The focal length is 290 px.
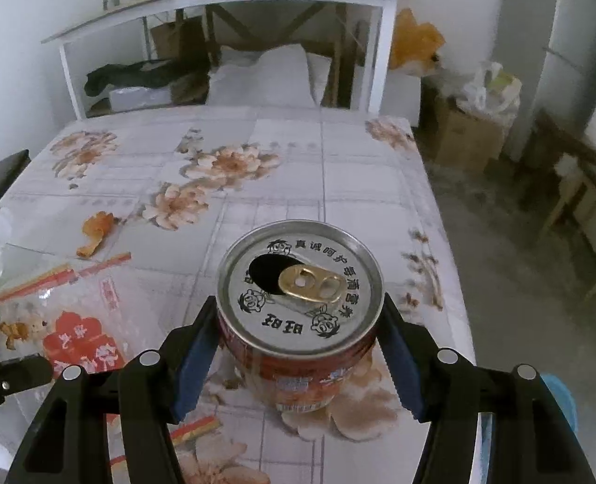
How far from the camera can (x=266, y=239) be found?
0.362 ft

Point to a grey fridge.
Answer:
(560, 31)

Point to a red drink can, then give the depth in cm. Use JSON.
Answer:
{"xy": [301, 320], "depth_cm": 8.7}

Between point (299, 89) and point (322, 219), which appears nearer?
point (322, 219)

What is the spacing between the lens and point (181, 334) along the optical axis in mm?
90

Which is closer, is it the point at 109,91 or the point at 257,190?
the point at 257,190

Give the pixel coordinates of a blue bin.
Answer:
(562, 399)

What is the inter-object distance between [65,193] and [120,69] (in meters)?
0.908

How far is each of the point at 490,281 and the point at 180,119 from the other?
0.975 meters

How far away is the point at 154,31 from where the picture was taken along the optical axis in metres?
1.135

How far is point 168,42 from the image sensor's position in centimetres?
118.6

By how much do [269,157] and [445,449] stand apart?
0.339 meters

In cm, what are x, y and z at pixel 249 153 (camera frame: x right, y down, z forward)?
(-6.2, -11.1, 34.7)

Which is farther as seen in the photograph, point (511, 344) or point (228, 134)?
point (511, 344)

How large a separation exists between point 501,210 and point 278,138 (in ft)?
3.732

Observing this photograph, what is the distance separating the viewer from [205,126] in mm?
406

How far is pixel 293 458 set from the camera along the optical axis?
5.26 inches

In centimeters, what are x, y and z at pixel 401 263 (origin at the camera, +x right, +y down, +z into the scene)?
(8.8, 1.8, 23.3)

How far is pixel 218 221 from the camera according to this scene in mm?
264

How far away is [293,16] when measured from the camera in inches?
51.44
